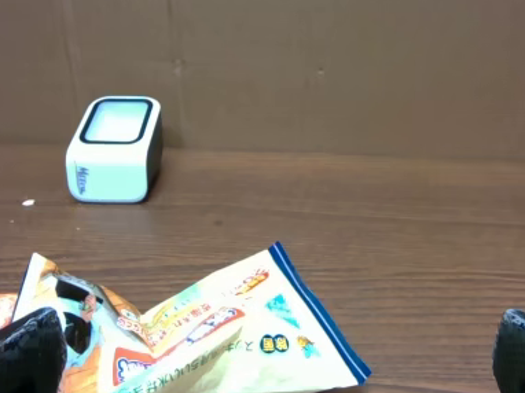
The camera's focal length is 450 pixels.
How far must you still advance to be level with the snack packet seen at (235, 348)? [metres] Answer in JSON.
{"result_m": 0.128}
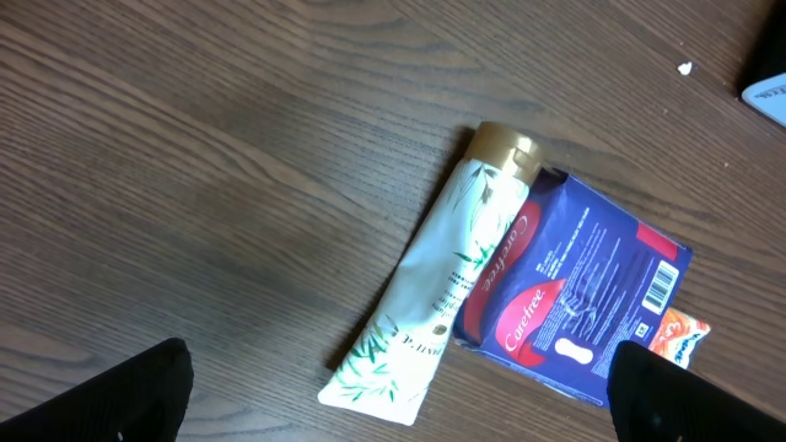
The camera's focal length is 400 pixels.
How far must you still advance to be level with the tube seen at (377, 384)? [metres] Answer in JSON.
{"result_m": 0.115}
